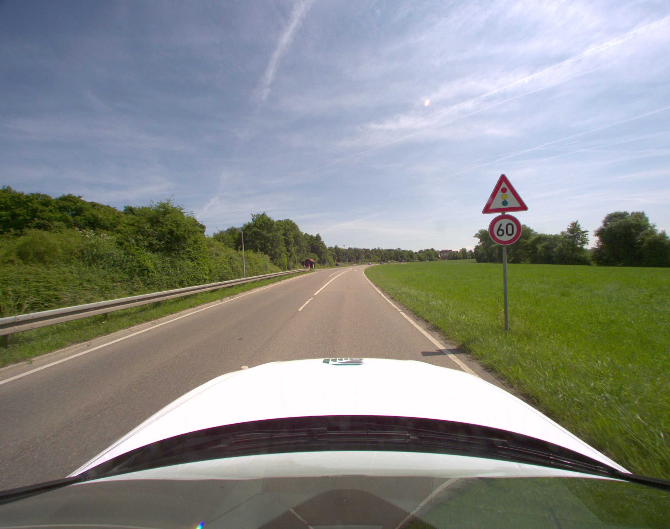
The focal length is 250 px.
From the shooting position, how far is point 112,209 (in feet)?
60.3

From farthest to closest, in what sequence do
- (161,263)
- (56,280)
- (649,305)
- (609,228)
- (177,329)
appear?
1. (609,228)
2. (161,263)
3. (56,280)
4. (649,305)
5. (177,329)

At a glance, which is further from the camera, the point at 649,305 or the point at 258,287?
the point at 258,287

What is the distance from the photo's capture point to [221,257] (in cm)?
2335

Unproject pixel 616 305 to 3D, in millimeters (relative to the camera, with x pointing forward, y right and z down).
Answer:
(6948, 7682, 1167)

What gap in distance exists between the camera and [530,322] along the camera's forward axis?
17.0 feet

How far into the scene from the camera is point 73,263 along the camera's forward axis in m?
10.7

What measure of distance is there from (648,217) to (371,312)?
302 ft

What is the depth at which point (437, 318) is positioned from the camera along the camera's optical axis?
617 cm

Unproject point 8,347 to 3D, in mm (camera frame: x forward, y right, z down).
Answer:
(4527, -5981, 1497)

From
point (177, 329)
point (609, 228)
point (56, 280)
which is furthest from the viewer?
point (609, 228)

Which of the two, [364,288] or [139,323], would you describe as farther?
[364,288]

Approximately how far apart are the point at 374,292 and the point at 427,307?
237 inches

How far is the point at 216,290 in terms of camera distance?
40.7 ft

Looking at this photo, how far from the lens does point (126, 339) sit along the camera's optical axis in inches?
222

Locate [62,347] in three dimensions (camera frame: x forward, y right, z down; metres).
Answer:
(4.84, -5.35, 1.62)

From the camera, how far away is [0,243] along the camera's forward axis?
9366 mm

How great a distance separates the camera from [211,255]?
79.8 ft

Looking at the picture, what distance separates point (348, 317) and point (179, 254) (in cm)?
1434

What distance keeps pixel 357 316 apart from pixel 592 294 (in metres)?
9.05

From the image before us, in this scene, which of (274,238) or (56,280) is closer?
(56,280)

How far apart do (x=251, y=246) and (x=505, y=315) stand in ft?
130

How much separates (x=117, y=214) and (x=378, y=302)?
1967cm
